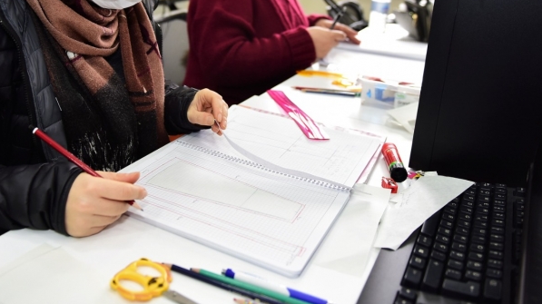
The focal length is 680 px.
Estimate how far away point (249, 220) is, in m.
0.833
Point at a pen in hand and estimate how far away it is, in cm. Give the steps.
Pixel: (73, 158)
Edges: (34, 129), (142, 210)
Span in pixels = √((142 - 34)² + (210 - 129)²) = 135 px
True span ≈ 17.1 cm
Depth = focal length · true span / span in pixels = 680 · 17.1 / 135 = 86.1 cm
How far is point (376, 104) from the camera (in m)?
1.340
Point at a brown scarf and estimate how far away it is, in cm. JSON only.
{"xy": [96, 36], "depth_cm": 108.7}
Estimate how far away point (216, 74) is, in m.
1.667
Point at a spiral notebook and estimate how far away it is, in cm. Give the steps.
Pixel: (253, 188)
Edges: (128, 211), (364, 170)
Span in pixels = √((364 - 128)² + (211 - 170)²) = 240 px
True span ≈ 32.2 cm
Depth = focal length · true span / span in pixels = 680 · 32.2 / 240 = 91.2 cm
